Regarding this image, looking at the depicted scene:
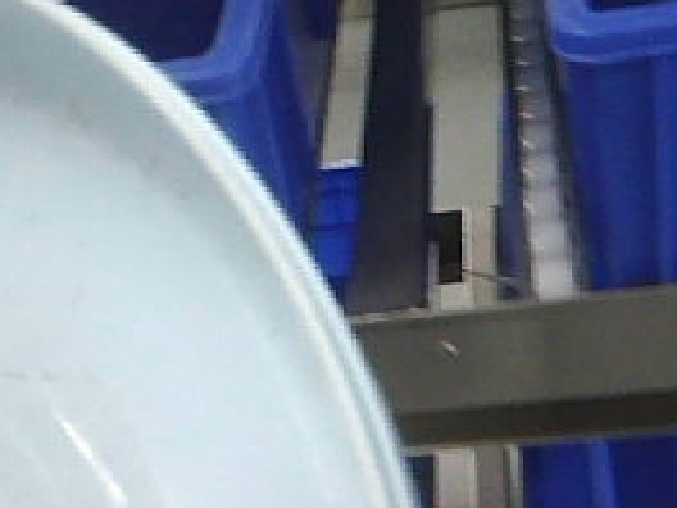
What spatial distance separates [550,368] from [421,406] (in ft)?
0.240

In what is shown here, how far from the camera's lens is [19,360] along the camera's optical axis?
150 mm

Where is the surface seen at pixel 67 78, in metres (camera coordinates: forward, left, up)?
(0.138, 0.029, 0.019)

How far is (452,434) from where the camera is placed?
2.279ft

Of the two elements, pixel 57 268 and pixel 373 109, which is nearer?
pixel 57 268

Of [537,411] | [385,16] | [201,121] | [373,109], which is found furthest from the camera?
[385,16]

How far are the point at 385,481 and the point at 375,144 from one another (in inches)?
29.90

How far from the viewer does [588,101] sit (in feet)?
1.851

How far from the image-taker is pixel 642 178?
1.919 feet

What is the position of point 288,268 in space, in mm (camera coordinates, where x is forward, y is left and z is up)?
(127, 5, -1)

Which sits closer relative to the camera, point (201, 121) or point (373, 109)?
point (201, 121)

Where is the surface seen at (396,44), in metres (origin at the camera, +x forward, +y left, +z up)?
(0.955, -0.043, 0.156)

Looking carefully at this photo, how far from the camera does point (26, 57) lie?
0.140m

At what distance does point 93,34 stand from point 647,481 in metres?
1.040

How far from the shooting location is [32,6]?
0.136m

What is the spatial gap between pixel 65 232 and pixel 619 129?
0.456m

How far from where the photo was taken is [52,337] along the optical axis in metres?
0.148

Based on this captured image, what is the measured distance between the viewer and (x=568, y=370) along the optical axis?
0.665m

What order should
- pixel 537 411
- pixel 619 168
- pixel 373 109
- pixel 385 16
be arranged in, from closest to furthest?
pixel 619 168
pixel 537 411
pixel 373 109
pixel 385 16

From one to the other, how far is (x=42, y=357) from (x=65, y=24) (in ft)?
0.128

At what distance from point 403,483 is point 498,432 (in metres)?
0.585

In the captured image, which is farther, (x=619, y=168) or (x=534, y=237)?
(x=534, y=237)

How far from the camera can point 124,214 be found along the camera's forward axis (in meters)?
0.142
